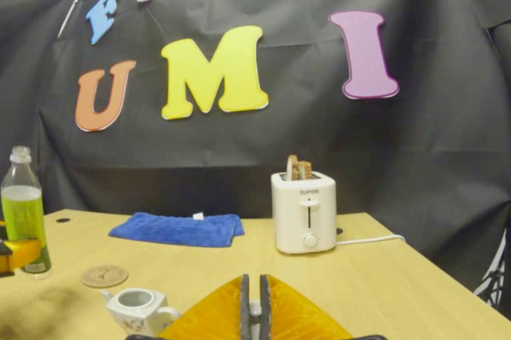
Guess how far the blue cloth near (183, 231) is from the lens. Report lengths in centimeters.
about 62.2 centimeters

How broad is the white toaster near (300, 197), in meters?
about 0.126 meters

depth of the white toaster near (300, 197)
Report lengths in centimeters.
about 47.3 centimeters

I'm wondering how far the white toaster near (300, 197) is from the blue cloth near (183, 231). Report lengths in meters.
about 0.339 meters

